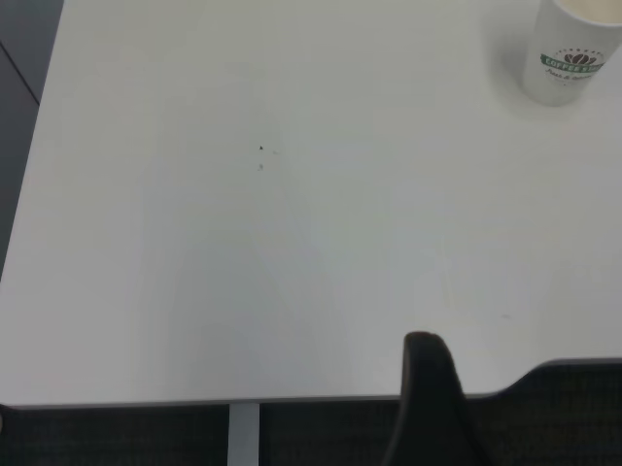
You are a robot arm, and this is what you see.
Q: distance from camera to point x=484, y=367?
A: 47.7 cm
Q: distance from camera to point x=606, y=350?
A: 48.2 cm
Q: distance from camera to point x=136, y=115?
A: 59.4 cm
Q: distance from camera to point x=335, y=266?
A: 51.8 cm
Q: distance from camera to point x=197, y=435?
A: 127.9 cm
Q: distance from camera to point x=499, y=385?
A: 47.1 cm
